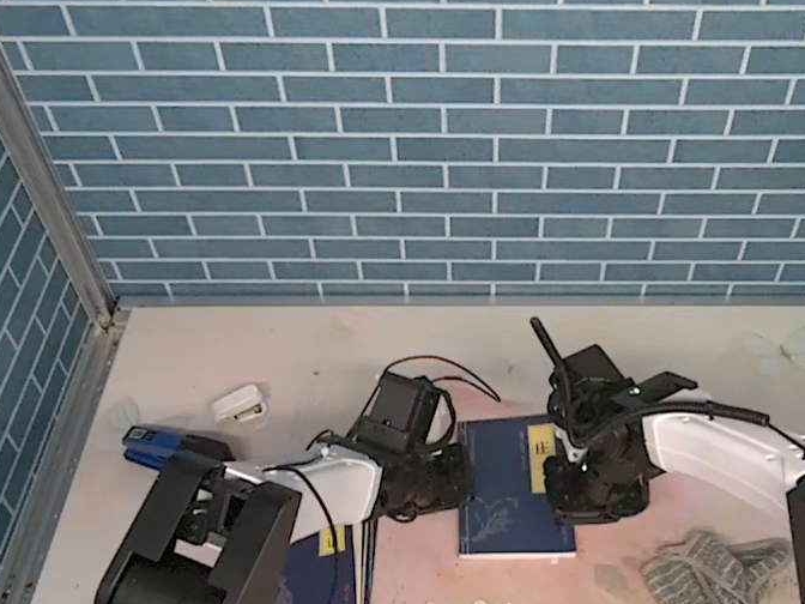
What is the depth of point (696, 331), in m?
1.220
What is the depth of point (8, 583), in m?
1.015
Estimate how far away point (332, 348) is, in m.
1.187
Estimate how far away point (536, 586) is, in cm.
96.4
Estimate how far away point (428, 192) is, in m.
1.135
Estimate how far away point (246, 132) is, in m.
1.063
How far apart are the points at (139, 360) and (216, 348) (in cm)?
10.1
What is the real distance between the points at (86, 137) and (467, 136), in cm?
46.0
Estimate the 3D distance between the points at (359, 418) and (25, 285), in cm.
52.4
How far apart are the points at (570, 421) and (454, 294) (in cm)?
46.2
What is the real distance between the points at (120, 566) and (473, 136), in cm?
69.8
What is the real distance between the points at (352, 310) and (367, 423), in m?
0.415
